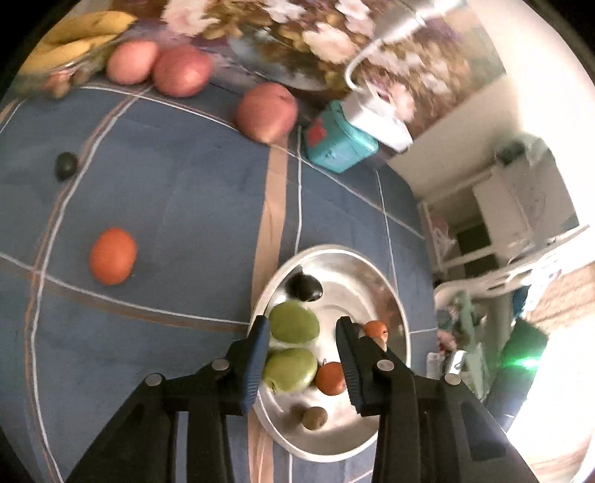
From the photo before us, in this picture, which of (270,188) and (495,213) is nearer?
(270,188)

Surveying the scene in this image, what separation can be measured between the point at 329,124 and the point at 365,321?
0.883ft

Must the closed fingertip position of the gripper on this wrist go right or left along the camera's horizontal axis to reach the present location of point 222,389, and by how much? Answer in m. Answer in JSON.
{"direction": "left", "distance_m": 0.026}

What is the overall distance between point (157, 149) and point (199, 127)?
0.061 m

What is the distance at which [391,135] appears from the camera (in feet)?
0.883

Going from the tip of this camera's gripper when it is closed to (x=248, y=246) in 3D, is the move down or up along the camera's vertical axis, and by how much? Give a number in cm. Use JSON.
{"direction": "up", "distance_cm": 4.9}

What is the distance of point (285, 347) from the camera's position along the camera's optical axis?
19.2 cm

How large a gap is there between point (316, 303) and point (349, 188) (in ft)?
0.669

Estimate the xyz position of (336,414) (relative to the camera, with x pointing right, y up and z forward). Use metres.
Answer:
(0.040, -0.174, 0.216)

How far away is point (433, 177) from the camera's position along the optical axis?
51.9cm

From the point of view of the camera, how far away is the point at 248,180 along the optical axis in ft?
0.753

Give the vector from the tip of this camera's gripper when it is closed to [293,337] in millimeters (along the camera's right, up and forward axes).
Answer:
(-6, -29, 52)

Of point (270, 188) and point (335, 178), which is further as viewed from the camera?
point (335, 178)

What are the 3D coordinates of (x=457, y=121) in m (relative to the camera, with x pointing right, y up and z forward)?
(0.344, 0.307, 0.344)

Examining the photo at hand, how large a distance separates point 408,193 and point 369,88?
15.15 inches

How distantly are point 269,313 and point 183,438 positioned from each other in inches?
5.25

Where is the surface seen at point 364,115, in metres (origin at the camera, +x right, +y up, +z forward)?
(0.080, 0.181, 0.236)

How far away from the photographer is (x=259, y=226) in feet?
0.726

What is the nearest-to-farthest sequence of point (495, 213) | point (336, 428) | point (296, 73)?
point (336, 428), point (296, 73), point (495, 213)

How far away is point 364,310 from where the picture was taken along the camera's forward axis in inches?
11.39

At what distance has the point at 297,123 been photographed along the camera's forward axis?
0.326 metres

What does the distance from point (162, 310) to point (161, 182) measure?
0.114 metres

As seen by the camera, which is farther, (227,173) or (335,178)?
(335,178)

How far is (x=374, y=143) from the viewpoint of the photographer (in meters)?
0.286

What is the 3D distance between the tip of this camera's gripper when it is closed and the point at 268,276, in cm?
9.2

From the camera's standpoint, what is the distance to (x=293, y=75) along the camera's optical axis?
249 millimetres

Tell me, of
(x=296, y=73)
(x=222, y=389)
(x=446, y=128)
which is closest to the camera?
(x=222, y=389)
